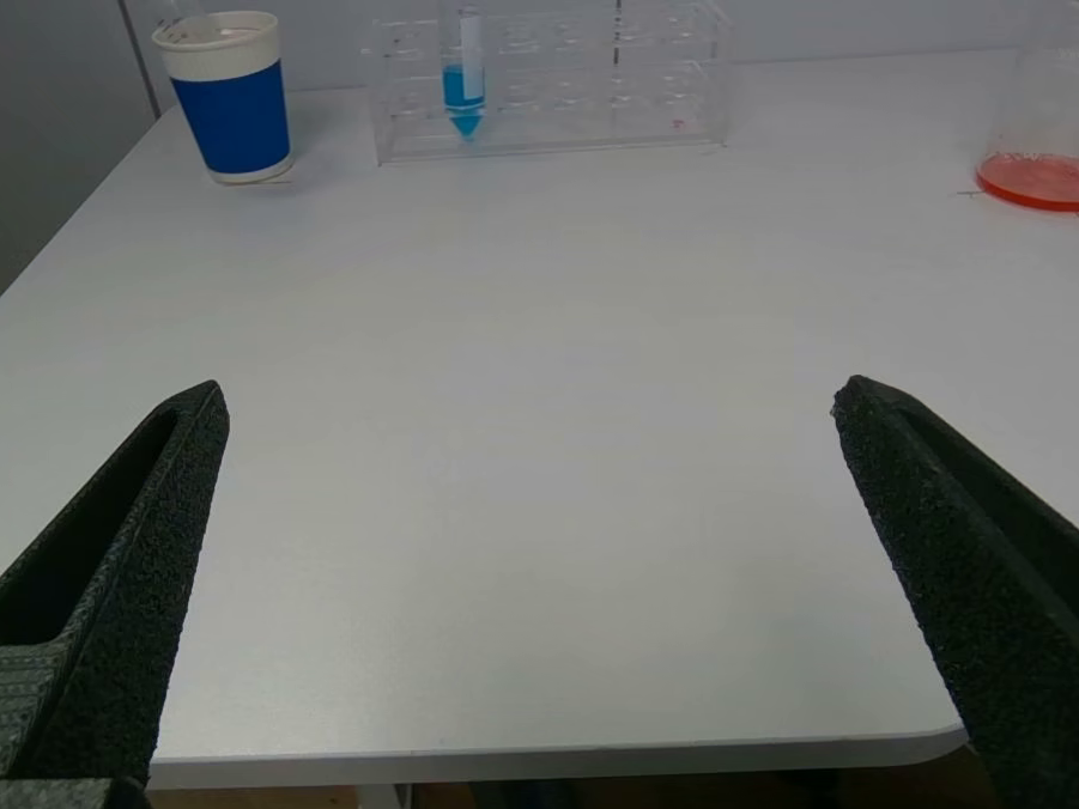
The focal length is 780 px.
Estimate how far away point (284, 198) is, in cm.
49.9
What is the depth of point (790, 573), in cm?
25.1
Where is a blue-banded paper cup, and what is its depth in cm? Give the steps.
Pixel: (224, 55)
Edges: (180, 103), (283, 92)
Size in pixels = √((283 - 180)² + (103 - 92)²) = 104 px
Real size ≈ 6.5 cm
Distance = focal length × real size / size in pixels = 780 × 6.5 / 104 = 48.8 cm
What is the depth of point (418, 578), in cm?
26.0
